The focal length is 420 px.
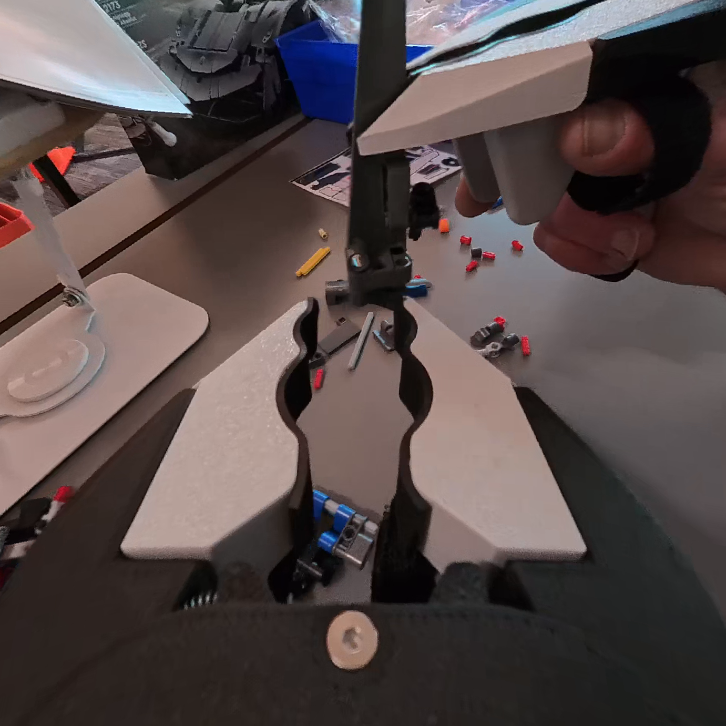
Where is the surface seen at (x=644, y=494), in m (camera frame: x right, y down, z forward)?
(0.144, 0.067, 0.223)

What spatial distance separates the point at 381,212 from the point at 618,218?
10.3 centimetres

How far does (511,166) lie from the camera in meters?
0.136

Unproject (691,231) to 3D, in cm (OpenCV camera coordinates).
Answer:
(14.0, -5.7, 18.0)

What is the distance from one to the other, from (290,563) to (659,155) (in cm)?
22.3

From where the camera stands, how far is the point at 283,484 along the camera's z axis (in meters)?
0.073

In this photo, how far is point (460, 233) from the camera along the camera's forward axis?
38.5cm

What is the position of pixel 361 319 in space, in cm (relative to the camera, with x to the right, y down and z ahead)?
(-0.1, -3.5, 33.4)

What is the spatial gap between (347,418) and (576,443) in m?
0.204

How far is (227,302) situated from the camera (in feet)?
1.229

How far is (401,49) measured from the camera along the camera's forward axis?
11.5 cm

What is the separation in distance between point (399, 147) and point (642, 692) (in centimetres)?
12.5

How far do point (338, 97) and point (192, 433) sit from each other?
23.63 inches

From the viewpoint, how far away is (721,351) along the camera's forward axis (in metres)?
0.267

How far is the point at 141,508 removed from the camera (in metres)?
0.069

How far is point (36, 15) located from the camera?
0.885ft

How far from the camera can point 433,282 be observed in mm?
349

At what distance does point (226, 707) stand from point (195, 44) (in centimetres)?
64.5
